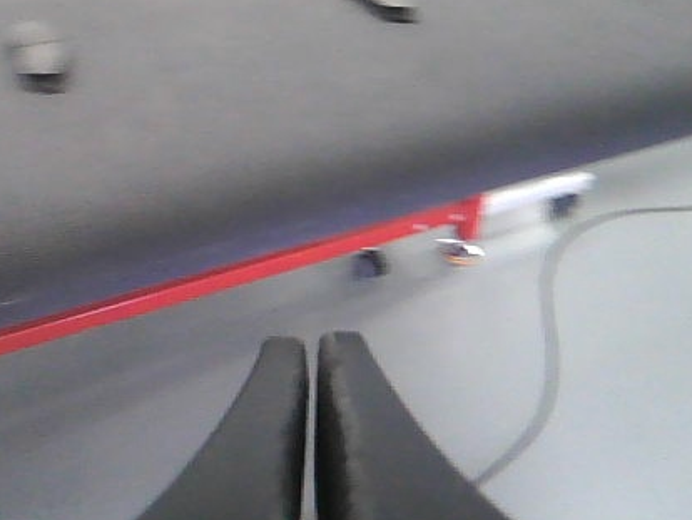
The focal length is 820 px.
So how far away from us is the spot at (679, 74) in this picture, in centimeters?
70.1
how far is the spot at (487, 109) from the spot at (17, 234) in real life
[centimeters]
35.4
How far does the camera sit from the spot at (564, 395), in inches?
57.9
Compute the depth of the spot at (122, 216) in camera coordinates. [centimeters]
51.8
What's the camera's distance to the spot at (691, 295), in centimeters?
168.8
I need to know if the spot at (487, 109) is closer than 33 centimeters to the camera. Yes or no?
no
